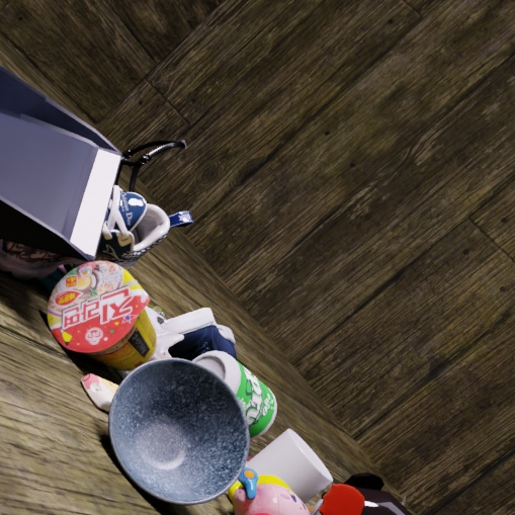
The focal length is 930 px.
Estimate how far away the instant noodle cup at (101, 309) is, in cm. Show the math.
Edges: (47, 323), (154, 324)
Actual span ~ 11.4 cm
Span in pixels = sqrt((154 - 47)**2 + (324 - 323)**2) = 107 px
Distance from the camera = focal length * actual span / span in pixels = 930 * 11.4 / 107 = 99.1 cm
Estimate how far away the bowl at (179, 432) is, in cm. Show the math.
Edges: (178, 358), (178, 504)
Actual span ~ 13.4 cm
Span in pixels = 504 - 358 = 146 px
Distance from the camera = focal length * actual span / span in pixels = 930 * 13.4 / 146 = 85.4 cm
